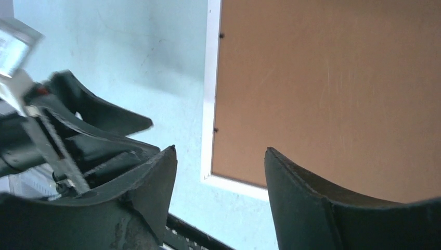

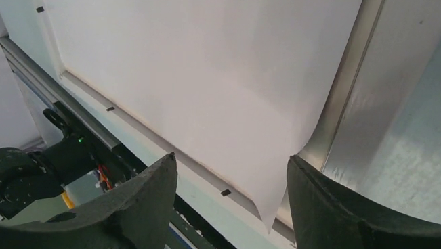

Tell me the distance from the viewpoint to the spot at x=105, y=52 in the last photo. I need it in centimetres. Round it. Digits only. 26
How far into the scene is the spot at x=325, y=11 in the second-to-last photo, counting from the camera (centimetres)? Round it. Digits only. 25
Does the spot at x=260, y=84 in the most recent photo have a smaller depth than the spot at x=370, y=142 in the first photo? Yes.
